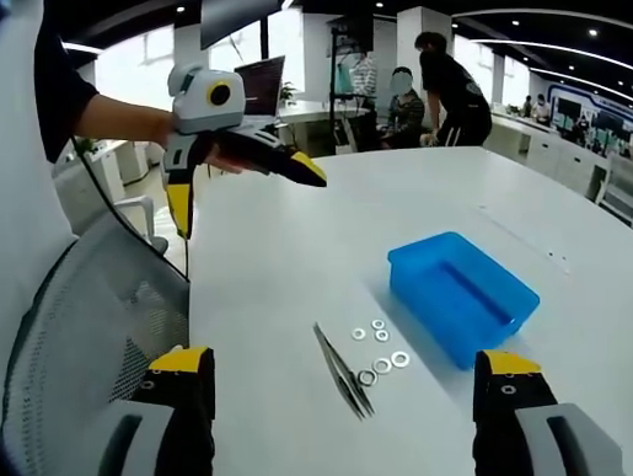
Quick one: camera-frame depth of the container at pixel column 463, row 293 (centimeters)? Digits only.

29.7

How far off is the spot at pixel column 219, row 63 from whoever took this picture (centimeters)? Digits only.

334.3

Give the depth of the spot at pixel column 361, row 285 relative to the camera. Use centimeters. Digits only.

33.3

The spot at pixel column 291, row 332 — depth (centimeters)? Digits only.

27.7

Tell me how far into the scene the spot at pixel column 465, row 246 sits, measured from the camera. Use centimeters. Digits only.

31.3

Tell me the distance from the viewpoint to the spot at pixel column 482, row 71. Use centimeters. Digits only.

386.2

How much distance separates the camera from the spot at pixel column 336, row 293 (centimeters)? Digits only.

32.5

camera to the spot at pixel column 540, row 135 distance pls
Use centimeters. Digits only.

174.7

